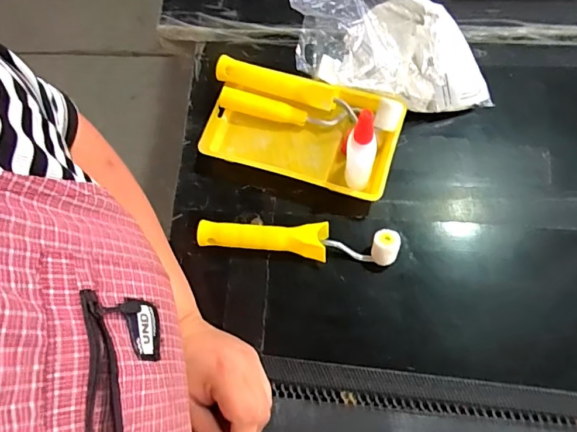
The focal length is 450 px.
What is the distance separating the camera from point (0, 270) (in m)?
0.22

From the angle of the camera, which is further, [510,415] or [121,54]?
[121,54]

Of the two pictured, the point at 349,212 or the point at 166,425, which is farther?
the point at 349,212

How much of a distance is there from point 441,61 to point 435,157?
3.95 inches

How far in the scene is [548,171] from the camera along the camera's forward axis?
475mm

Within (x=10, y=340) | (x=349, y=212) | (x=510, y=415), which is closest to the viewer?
(x=10, y=340)

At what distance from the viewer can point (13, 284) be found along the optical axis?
221mm

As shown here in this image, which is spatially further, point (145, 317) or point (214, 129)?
point (214, 129)

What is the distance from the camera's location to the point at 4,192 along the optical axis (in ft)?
0.76

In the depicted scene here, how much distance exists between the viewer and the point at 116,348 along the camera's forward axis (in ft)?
0.82

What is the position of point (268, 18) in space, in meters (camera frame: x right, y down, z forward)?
(-0.024, -0.248, 0.570)

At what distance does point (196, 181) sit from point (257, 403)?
0.820 feet

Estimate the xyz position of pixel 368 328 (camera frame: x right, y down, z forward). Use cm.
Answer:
(8.0, 11.2, 44.5)

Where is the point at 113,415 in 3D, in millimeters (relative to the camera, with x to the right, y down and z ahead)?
(-91, 105, 242)

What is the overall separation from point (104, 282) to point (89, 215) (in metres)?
0.05

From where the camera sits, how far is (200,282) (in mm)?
477

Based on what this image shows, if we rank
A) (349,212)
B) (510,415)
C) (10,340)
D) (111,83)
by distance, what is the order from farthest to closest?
(111,83)
(349,212)
(510,415)
(10,340)

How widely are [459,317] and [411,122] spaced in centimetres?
21.7

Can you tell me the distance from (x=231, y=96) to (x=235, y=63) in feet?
0.12

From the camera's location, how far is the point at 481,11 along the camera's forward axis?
551 millimetres

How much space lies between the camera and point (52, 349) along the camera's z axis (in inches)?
8.80

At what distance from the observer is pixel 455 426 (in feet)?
1.31

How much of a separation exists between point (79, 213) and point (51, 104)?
0.14m
